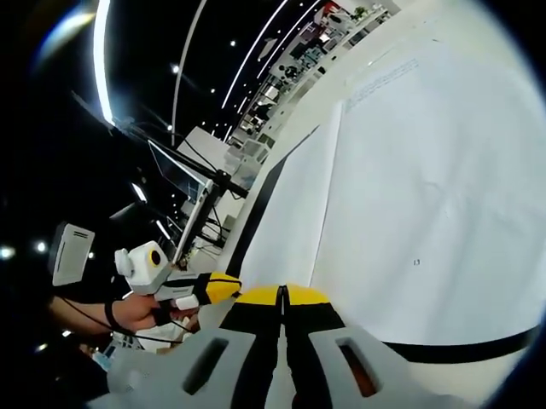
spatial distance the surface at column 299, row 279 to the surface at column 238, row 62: 569.5 cm
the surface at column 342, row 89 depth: 31.6 cm
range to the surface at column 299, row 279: 13.0 cm
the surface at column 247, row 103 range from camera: 499.3 cm
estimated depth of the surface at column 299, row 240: 16.0 cm
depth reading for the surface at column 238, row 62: 378.5 cm
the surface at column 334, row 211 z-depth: 13.2 cm
